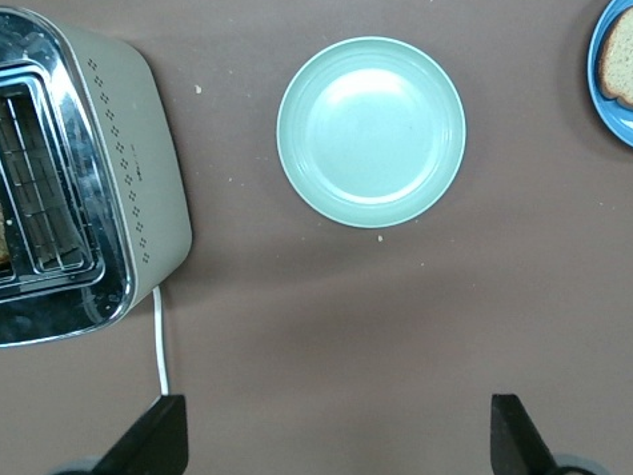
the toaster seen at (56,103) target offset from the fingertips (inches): 8.6 to the left, 4.7 up, 8.5 forward
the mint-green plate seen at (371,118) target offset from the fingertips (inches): 0.3 to the right, 5.0 up, 16.1 forward
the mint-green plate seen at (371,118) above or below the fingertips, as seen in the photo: above
